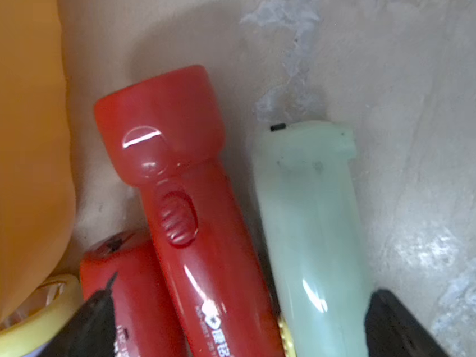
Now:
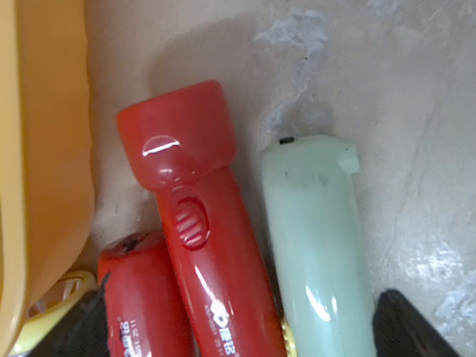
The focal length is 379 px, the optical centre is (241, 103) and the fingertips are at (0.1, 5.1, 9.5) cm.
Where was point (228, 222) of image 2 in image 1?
[218, 217]
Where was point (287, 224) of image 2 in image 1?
[281, 216]
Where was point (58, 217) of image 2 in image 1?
[34, 219]
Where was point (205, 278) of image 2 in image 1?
[195, 277]
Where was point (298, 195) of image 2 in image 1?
[292, 184]
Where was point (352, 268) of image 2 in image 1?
[350, 259]
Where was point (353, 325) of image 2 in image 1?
[354, 320]
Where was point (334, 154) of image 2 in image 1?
[329, 139]
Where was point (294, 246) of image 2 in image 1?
[289, 239]
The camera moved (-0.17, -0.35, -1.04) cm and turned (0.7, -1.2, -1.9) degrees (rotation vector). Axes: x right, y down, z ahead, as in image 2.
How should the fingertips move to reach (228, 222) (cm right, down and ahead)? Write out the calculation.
Same point in image 1: (218, 217)
Lens distortion: small
Corrected for the turn = (218, 217) rotated by (-0.7, 1.2, 1.9) degrees = (222, 221)
Disparity in x = 222 - 228 = -6 px, too small to triangulate
Depth ≈ 15.0 cm
Right of the camera ≈ -0.5 cm
Down from the camera ≈ 4.4 cm
Offset = (right, down, depth) - fingertips = (-0.5, 4.4, 15.0) - (0.1, 5.1, 9.5) = (-0.6, -0.7, 5.5) cm
Between the fingers? no
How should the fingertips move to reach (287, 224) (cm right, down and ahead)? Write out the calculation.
Same point in image 1: (281, 216)
Lens distortion: small
Corrected for the turn = (281, 216) rotated by (-0.7, 1.2, 1.9) degrees = (285, 223)
Disparity in x = 285 - 287 = -2 px, too small to triangulate
Depth ≈ 14.5 cm
Right of the camera ≈ 1.8 cm
Down from the camera ≈ 4.3 cm
Offset = (right, down, depth) - fingertips = (1.8, 4.3, 14.5) - (0.1, 5.1, 9.5) = (1.7, -0.8, 5.0) cm
Between the fingers? no
